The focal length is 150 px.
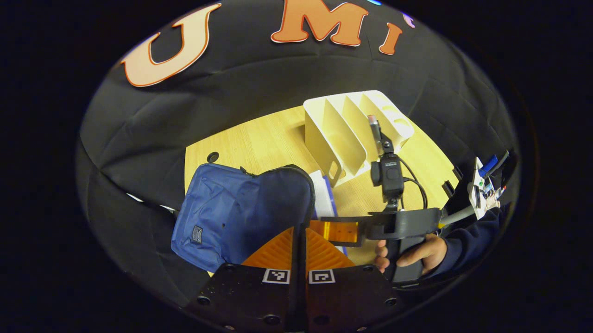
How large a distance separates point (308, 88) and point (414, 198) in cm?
66.8

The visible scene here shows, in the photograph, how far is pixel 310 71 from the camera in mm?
461

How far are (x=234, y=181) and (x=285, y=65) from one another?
46.5 cm

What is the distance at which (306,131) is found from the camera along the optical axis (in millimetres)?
474

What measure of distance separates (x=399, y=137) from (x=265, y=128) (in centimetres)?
52.5

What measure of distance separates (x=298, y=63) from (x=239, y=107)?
0.300 m

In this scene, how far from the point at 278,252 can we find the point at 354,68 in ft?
2.610

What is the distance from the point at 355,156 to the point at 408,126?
27.3cm

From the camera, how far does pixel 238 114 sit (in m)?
0.548

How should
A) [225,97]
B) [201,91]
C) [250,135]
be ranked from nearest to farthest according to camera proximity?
[201,91] → [225,97] → [250,135]

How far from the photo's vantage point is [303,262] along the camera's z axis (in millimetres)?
80

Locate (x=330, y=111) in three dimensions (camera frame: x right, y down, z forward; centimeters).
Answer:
(11.7, -21.8, 43.7)

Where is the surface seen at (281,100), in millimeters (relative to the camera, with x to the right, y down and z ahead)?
(-56, -347, 572)

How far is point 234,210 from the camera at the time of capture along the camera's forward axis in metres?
0.323

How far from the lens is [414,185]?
1.438 ft

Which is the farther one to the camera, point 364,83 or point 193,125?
point 364,83

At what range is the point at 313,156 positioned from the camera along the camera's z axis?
0.515m

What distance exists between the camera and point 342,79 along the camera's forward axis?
56.0 cm

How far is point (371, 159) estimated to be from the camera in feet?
1.536

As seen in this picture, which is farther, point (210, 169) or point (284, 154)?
point (284, 154)

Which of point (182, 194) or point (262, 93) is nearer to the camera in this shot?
point (262, 93)

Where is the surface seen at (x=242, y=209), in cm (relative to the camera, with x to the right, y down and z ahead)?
(-11.9, 10.1, 31.9)

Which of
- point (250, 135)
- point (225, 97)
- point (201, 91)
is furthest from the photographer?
point (250, 135)
